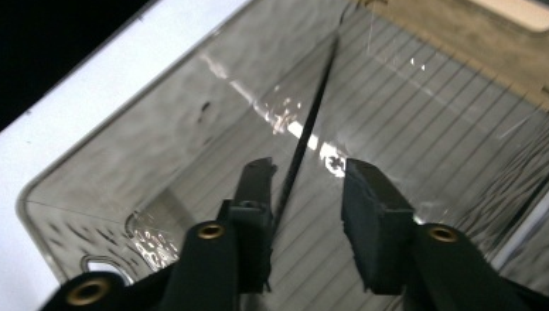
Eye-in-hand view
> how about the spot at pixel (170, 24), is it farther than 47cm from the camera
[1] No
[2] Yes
1
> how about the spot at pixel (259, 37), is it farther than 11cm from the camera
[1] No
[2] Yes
2
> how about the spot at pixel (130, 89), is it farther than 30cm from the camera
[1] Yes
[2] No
2
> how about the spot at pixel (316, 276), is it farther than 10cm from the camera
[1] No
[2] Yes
2
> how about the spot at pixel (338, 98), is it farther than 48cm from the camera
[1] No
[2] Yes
1
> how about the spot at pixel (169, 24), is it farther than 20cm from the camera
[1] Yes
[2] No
1
